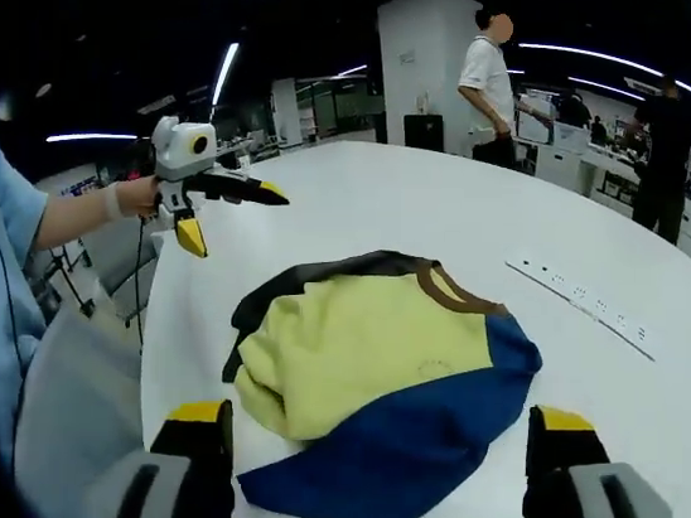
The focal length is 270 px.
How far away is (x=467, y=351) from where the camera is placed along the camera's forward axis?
238mm

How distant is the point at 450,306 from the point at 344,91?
554.9cm

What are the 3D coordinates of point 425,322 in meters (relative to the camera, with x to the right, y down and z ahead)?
(0.089, 0.071, 0.282)

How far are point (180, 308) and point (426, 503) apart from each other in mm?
447

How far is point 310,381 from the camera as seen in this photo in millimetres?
189

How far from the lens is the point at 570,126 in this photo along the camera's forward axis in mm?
1294

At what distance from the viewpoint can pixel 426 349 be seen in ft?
0.816

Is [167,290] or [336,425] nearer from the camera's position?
[336,425]

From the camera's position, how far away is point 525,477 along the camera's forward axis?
121 millimetres

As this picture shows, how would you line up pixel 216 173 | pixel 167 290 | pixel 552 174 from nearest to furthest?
pixel 216 173 < pixel 167 290 < pixel 552 174

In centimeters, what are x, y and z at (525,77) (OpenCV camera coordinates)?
(305.5, -342.0, 312.6)

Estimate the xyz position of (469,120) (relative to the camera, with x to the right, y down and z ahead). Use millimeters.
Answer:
(1251, -1502, 2309)

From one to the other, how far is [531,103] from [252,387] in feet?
8.210

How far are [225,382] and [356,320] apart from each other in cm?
17.2

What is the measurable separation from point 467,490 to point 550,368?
0.158 m

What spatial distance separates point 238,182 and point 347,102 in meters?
5.328

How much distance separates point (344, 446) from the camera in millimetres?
159

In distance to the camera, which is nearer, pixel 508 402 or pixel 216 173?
pixel 508 402

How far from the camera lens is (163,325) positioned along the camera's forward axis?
0.360 m

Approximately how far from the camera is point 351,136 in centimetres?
478.7

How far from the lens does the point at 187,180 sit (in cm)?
29.3

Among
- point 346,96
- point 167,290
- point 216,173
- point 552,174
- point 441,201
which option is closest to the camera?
point 216,173

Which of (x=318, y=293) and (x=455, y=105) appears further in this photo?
(x=455, y=105)
